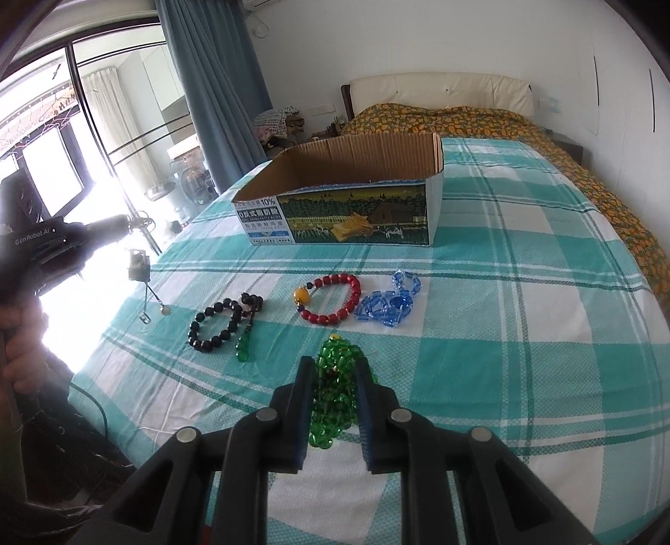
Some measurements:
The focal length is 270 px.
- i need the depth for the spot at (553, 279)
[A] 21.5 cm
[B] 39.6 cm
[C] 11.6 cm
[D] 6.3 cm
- A
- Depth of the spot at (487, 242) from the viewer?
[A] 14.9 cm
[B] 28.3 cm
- B
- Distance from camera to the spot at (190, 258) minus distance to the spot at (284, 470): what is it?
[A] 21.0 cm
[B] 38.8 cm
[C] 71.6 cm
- B
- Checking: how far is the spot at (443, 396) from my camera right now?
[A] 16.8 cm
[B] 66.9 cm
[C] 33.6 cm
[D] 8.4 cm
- A
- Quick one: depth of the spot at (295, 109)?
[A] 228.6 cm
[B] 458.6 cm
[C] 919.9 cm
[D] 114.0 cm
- A
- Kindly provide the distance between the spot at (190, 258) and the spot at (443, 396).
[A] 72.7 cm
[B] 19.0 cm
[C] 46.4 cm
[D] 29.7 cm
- C
